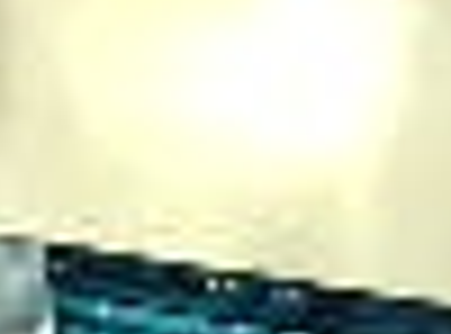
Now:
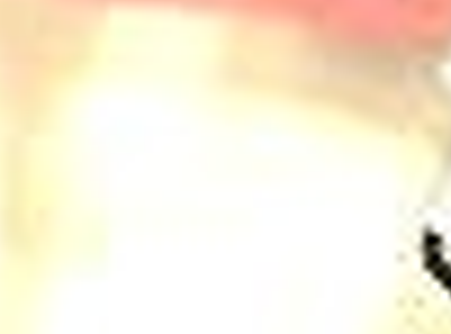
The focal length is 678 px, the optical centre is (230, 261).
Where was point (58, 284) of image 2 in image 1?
[68, 49]
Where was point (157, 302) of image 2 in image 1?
[147, 27]
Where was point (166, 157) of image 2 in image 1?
out of view
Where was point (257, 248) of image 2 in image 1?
out of view
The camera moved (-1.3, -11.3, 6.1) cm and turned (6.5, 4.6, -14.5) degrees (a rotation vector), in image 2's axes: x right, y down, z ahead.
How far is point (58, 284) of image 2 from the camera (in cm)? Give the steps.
Match in image 1: (68, 49)
Lens distortion: too large to triangulate
Depth by eye ≈ 31.9 cm
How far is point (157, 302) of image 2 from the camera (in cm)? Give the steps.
Match in image 1: (147, 27)
Lens distortion: too large to triangulate
Depth by eye ≈ 29.7 cm
